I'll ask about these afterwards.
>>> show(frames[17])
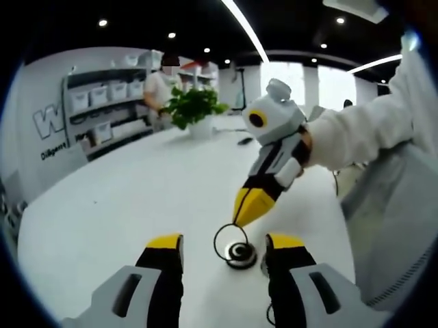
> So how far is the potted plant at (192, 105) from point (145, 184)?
About 0.49 meters
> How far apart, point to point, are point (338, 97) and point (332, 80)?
About 0.64 meters
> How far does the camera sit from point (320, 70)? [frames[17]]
About 3.33 meters
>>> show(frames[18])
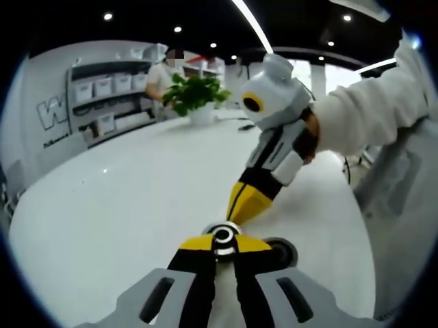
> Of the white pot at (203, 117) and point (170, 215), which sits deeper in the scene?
The white pot at (203, 117)
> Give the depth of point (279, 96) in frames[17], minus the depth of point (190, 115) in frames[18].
-0.58 meters
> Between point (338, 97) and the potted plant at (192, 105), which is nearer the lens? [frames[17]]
The potted plant at (192, 105)
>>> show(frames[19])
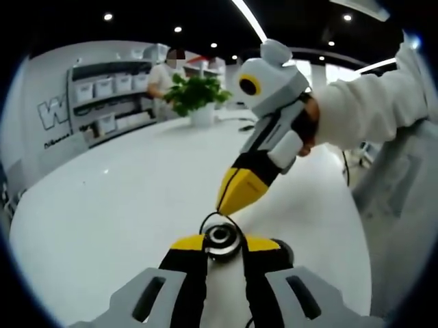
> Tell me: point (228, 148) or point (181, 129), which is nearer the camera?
Point (228, 148)
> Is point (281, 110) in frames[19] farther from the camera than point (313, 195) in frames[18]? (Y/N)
N
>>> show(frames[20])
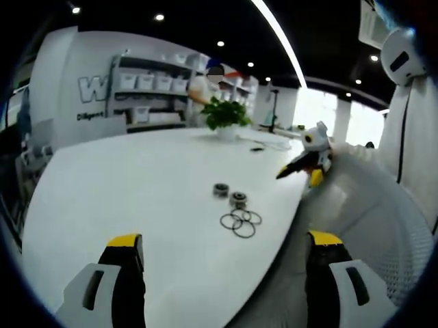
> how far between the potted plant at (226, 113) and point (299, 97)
About 4.87 meters
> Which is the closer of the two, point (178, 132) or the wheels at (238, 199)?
The wheels at (238, 199)
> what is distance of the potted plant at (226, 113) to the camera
About 0.92 meters
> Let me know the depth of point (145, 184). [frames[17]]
About 0.37 meters
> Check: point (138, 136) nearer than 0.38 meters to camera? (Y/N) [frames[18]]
N
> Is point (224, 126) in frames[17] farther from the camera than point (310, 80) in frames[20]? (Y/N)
N
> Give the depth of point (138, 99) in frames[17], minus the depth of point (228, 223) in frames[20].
1.62 meters
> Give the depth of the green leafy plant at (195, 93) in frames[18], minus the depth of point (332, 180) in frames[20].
0.34 meters
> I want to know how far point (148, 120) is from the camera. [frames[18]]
About 2.24 meters
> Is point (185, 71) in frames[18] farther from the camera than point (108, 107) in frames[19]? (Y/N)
Y
